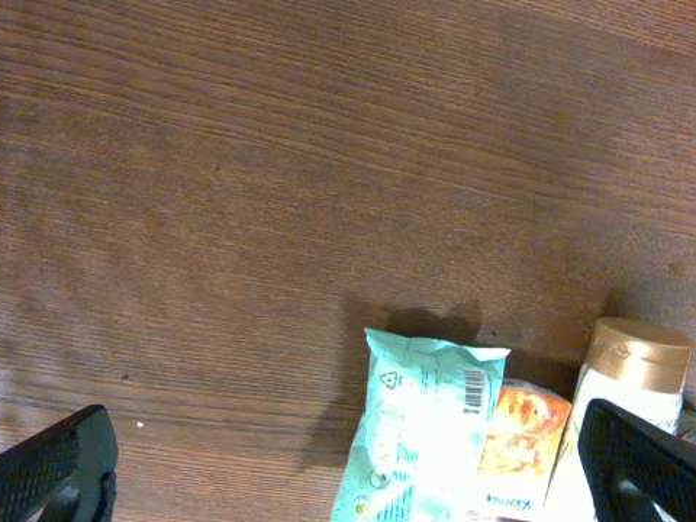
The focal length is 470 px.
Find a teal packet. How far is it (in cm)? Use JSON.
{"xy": [434, 377], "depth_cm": 24.7}
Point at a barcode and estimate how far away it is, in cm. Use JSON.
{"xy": [473, 377], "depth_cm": 25.3}
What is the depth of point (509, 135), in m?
0.274
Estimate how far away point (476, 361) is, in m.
0.260
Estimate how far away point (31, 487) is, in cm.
7.0
